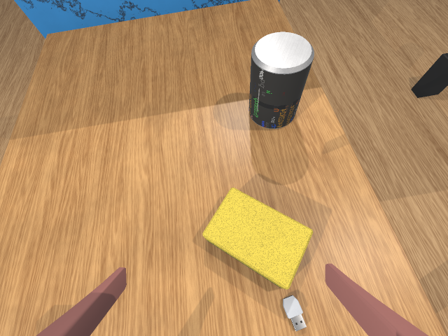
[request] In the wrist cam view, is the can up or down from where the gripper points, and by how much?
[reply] 15.6 cm up.
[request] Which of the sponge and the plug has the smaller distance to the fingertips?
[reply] The sponge.
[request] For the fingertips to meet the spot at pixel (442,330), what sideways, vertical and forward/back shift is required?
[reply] 21.7 cm to the right, 10.8 cm down, 9.2 cm forward.
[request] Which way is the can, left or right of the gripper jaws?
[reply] Right.
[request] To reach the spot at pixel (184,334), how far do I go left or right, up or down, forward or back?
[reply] 4.2 cm to the left, 12.2 cm down, 10.7 cm forward.
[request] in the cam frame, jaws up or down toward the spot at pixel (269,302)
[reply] Down.
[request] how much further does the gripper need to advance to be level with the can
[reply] 14.1 cm.
